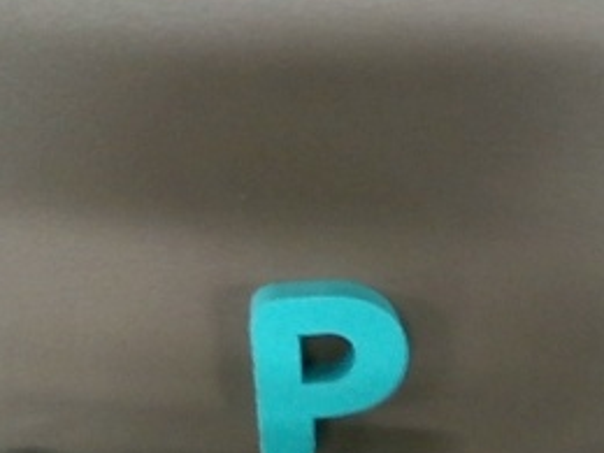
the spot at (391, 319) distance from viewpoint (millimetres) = 147
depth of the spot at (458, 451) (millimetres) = 161
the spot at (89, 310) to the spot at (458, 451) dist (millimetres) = 69
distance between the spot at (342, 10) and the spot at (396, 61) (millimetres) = 12
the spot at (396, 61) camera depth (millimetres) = 140
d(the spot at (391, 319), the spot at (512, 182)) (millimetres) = 30
